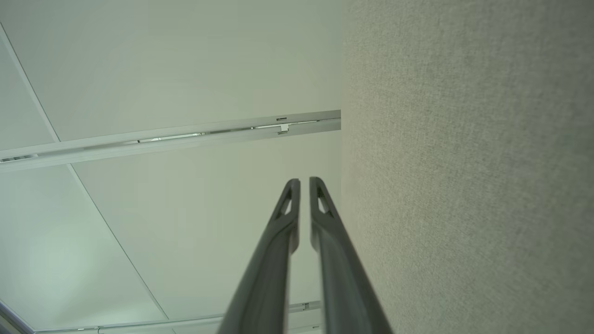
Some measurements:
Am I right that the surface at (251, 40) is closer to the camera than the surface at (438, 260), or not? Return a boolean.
false
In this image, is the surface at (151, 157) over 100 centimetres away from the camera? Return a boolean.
false
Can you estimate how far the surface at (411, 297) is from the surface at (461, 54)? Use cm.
18.7 centimetres
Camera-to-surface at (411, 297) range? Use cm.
19.2 centimetres
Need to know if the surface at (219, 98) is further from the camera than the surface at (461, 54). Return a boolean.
true
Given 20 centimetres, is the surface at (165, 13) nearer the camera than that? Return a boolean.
false
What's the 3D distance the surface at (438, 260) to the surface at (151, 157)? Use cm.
65.8 centimetres
